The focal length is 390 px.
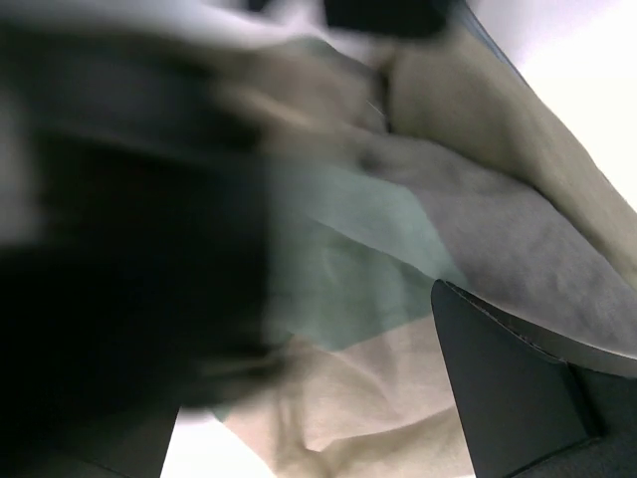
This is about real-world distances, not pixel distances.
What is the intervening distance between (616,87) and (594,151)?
31 millimetres

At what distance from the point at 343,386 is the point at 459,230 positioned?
130 mm

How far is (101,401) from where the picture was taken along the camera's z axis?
8.3 centimetres

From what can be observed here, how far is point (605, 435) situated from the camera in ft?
0.197

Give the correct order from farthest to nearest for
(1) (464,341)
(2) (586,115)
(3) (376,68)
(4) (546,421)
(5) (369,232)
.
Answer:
(2) (586,115) → (3) (376,68) → (5) (369,232) → (1) (464,341) → (4) (546,421)

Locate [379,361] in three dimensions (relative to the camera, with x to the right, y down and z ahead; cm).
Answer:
(2.9, 5.8, 19.5)

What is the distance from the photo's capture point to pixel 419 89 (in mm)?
150

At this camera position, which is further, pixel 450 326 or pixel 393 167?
pixel 393 167

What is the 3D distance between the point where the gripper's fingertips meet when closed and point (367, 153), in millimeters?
59

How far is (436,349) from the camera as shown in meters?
0.179

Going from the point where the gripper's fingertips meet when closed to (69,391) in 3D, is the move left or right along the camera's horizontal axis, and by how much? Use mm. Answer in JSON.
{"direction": "left", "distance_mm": 45}

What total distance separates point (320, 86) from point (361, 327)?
0.364 feet

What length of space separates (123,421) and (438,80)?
0.145m

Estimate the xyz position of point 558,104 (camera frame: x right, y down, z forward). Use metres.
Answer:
(0.124, -0.073, 0.201)

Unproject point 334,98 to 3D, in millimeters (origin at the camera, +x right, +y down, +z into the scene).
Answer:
(6, -63, 168)

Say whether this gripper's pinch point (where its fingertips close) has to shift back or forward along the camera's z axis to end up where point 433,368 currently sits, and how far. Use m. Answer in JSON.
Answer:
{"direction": "forward", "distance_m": 0.034}

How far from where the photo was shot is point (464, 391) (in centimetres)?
11.8

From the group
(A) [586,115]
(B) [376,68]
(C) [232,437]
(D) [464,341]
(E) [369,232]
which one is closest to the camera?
(D) [464,341]

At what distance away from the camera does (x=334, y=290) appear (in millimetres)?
180

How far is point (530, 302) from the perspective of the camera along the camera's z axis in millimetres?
121

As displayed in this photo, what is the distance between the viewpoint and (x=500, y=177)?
0.142 metres

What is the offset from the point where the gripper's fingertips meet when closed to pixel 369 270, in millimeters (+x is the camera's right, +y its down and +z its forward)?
(23, -6, 22)

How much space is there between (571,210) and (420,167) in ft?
0.178

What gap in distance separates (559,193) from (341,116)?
3.52 inches

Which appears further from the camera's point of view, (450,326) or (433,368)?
(433,368)

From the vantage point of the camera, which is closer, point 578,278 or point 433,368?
point 578,278

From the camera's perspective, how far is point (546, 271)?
121 mm
